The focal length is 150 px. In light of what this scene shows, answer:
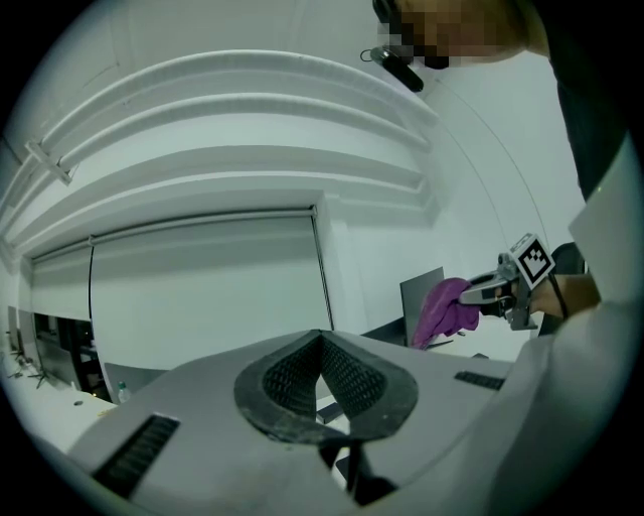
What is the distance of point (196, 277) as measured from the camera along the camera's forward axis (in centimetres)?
70.5

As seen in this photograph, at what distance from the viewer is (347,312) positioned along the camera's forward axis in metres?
0.716

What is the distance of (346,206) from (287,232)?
1.304ft

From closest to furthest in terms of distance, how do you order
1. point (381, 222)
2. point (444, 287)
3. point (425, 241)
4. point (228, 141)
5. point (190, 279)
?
point (444, 287)
point (228, 141)
point (190, 279)
point (381, 222)
point (425, 241)

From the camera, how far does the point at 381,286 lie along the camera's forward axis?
82.3cm

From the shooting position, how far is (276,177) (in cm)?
75.1

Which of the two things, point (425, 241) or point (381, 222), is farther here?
point (425, 241)

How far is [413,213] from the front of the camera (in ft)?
3.573

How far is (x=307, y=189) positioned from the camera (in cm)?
80.6

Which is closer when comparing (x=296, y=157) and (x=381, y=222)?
(x=296, y=157)

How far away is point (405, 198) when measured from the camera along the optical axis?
110.1cm

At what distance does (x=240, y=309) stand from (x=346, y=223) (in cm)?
76.1

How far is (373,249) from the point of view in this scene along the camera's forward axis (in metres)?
0.864

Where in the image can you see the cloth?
[442,313]

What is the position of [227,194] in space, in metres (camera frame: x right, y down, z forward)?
(-0.475, -0.324, 0.682)

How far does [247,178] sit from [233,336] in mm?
843

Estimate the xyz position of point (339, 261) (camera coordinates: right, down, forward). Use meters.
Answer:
(0.100, 0.026, 0.764)

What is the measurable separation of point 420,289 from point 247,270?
2.944 feet
